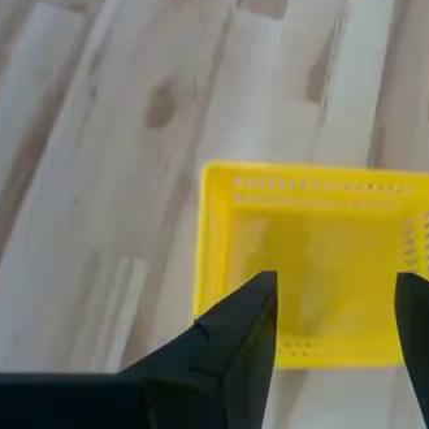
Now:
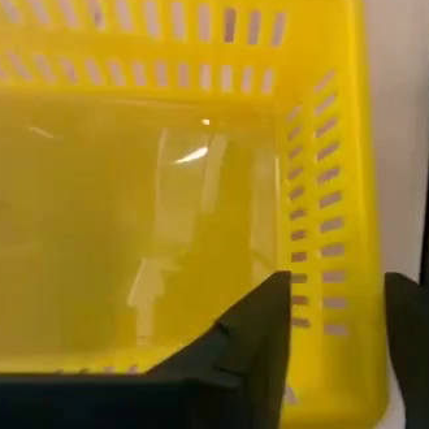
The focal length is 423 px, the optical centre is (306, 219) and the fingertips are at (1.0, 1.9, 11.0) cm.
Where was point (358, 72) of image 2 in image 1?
out of view
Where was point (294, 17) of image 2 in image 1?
[410, 187]
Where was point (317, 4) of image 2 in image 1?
[425, 183]
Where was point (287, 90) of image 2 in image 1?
[405, 213]
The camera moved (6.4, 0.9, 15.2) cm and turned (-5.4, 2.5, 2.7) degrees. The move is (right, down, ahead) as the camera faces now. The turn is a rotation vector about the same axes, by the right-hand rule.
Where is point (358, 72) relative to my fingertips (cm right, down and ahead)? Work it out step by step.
Same point in image 1: out of view, so can't triangulate
Estimated depth ≈ 10.1 cm
Right of the camera = (x - centre x) · depth / focal length = (358 - 306) · 10.1 / 423 = 1.2 cm
Down from the camera = (y - centre y) · depth / focal length = (72 - 219) · 10.1 / 423 = -3.5 cm
From the fingertips = (right, down, depth) - fingertips = (1.2, -3.5, 10.1) - (1.0, 1.9, 11.0) = (0.2, -5.4, -0.9) cm
Between the fingers? no
